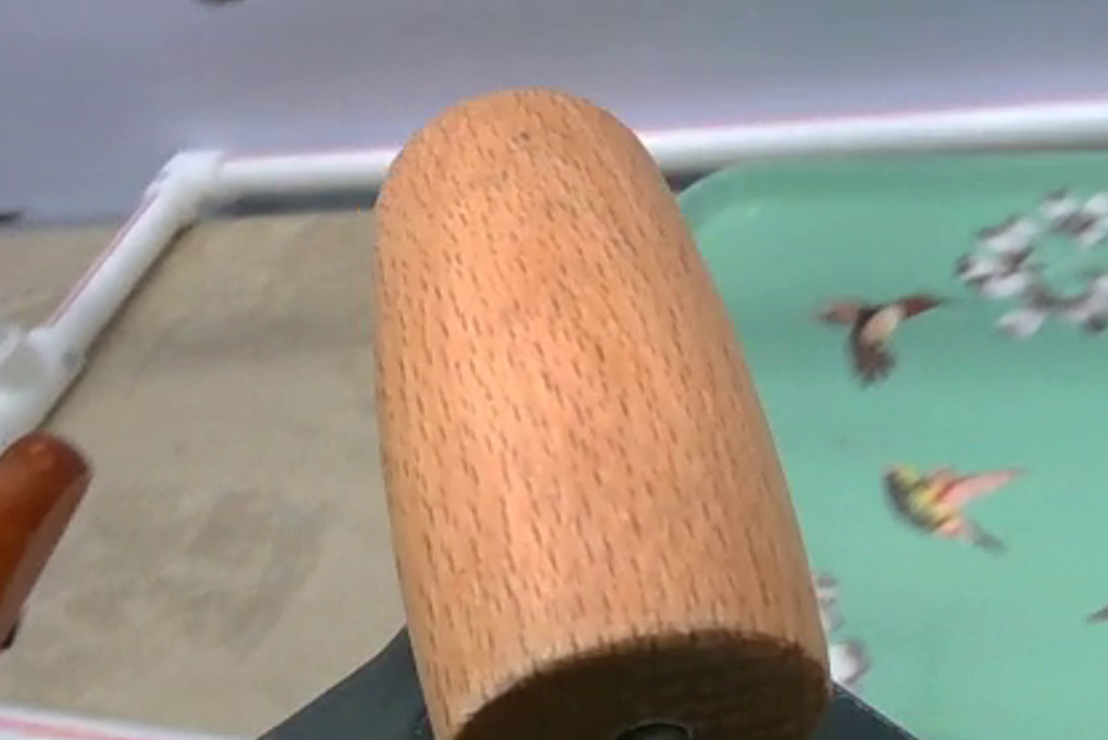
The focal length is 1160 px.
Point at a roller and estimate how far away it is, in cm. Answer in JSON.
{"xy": [615, 626], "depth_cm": 6.7}
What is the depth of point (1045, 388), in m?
0.463
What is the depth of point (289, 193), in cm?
71.8
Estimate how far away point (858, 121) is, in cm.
59.2
